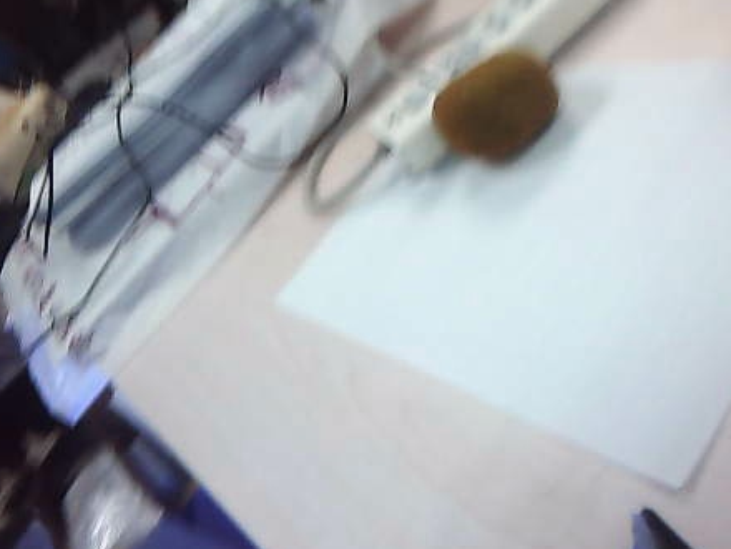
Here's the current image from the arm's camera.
Between the point at 502,233 and the point at 512,496, the one that comes first in depth is the point at 512,496.
In camera coordinates, the point at 53,242 has a depth of 0.68 meters.
The point at 412,265 is at a depth of 0.42 meters.
The direct distance between the point at 73,85 and the point at 512,496 works out to 1.04 meters.
The range from the camera to the point at 73,85 is 1.14 meters.
